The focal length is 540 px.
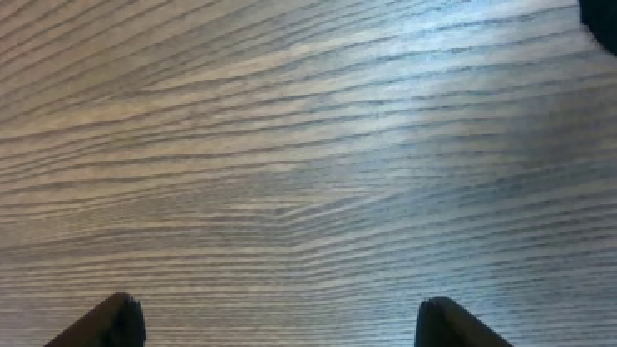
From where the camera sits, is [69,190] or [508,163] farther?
[69,190]

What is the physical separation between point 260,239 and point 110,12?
139 mm

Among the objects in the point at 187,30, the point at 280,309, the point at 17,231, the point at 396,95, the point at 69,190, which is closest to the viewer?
the point at 396,95

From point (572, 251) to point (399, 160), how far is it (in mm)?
76

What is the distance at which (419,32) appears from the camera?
0.722ft

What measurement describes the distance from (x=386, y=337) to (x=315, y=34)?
0.14 metres

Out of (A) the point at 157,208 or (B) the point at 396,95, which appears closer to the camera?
(B) the point at 396,95

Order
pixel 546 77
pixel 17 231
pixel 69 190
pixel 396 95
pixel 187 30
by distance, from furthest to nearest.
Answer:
pixel 17 231, pixel 69 190, pixel 187 30, pixel 396 95, pixel 546 77

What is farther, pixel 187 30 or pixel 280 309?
pixel 280 309

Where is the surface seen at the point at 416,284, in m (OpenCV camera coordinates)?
(0.048, 0.049, 0.249)

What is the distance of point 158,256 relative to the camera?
0.968 feet

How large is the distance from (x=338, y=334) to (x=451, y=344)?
19.6 centimetres

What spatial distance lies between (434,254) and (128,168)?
163 millimetres

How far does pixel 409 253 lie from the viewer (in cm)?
24.6

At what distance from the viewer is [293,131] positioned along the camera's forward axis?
250 mm

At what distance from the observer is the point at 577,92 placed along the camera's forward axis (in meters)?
0.21

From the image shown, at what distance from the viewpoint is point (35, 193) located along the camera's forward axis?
1.032 feet

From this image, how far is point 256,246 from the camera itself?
0.27 metres

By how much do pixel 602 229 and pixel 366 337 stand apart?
113mm

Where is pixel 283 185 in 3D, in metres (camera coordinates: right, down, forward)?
(-0.012, 0.005, 0.259)

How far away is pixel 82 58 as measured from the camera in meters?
0.28

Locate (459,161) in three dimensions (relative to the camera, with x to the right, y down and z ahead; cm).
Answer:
(6.3, -0.5, 22.9)

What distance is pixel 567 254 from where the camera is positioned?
0.736 feet
